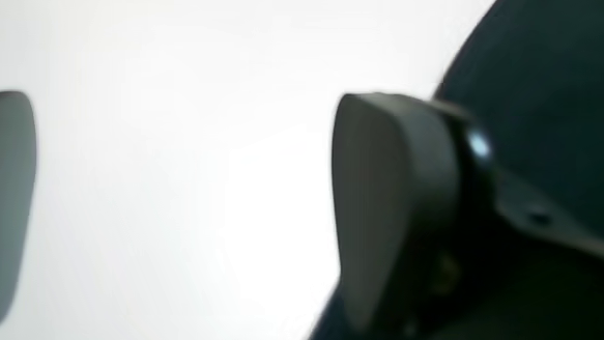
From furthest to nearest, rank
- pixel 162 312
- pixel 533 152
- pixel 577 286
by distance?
pixel 533 152 > pixel 162 312 > pixel 577 286

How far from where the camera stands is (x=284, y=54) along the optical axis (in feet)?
0.941

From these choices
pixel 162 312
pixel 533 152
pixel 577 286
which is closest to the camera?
pixel 577 286

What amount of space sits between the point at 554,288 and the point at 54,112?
0.728 feet

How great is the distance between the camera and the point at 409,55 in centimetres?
30.3

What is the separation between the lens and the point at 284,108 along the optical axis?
26.6 cm

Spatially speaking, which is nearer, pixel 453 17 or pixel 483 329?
pixel 483 329

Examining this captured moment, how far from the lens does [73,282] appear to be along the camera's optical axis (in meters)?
0.200

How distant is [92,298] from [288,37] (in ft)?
0.543

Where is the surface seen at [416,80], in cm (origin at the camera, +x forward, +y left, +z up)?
(29.3, -5.4, 4.4)

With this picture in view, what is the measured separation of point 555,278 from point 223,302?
6.06 inches

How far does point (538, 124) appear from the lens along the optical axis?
288 millimetres

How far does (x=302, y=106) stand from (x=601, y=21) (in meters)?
0.185

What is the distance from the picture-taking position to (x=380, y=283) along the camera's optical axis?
0.290 ft

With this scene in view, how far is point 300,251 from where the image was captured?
22.8 centimetres

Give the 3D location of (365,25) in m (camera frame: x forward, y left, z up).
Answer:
(0.310, -0.031, 0.077)

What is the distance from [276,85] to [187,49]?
0.049 metres

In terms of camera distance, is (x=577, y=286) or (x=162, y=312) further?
(x=162, y=312)

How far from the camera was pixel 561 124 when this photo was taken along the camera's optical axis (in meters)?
0.291

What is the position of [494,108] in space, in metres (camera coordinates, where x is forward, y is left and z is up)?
(0.289, -0.088, 0.029)

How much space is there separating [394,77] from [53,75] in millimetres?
166

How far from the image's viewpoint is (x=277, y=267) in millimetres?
221
